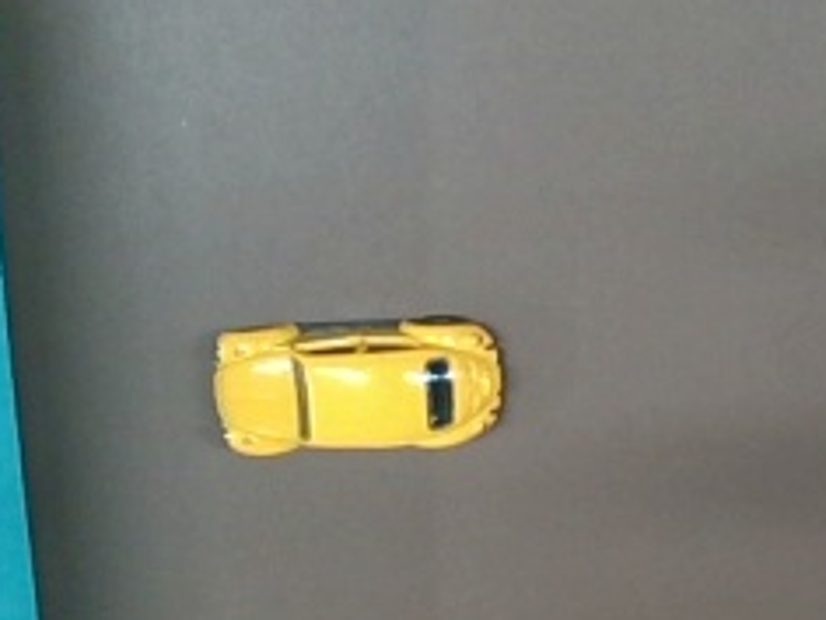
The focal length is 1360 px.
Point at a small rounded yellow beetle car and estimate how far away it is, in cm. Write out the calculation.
Location: (358, 390)
Endpoints: (215, 394), (502, 381)
Span in pixels = √((502 - 215)² + (394 - 381)²) = 287 px
Physical span ≈ 10.5 cm
Depth = focal length × physical span / span in pixels = 1360 × 10.5 / 287 = 49.8 cm
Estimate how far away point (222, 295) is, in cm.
51.1
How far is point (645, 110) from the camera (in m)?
0.49
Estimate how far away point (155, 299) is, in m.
0.51
